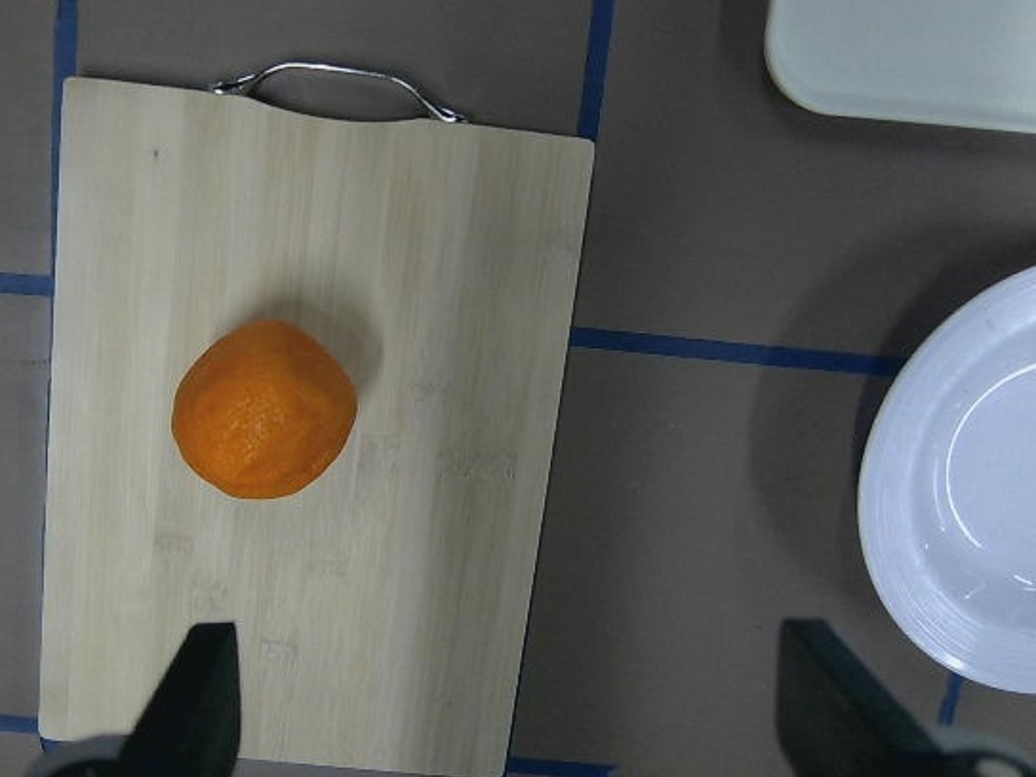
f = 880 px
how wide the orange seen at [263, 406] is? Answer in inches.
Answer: Best guess: 3.0 inches.
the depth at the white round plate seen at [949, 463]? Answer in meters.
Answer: I'd estimate 0.440 meters.
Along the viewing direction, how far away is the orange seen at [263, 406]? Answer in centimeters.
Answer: I'd estimate 35.9 centimeters.
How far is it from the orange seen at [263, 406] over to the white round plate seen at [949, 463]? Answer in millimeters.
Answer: Roughly 338 millimeters.
